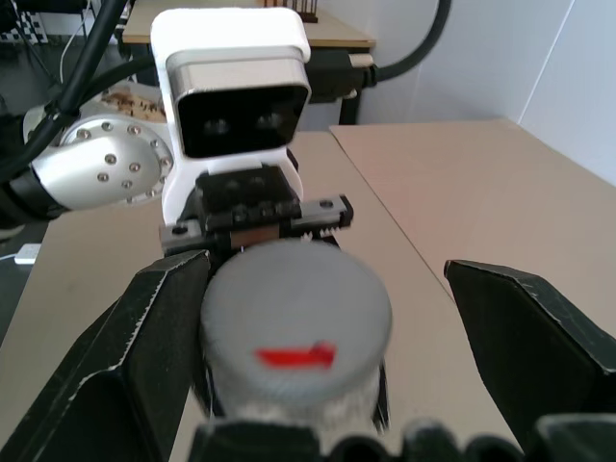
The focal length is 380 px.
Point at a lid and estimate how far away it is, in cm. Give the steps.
Pixel: (295, 307)
Edges: (203, 305), (388, 336)
Span in pixels = √((388 − 203)² + (336 − 305)²) = 188 px
Real span ≈ 4.8 cm
Distance = focal length × real span / span in pixels = 380 × 4.8 / 188 = 9.7 cm
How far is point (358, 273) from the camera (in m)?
0.110
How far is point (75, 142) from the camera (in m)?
0.192
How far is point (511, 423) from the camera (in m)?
0.074
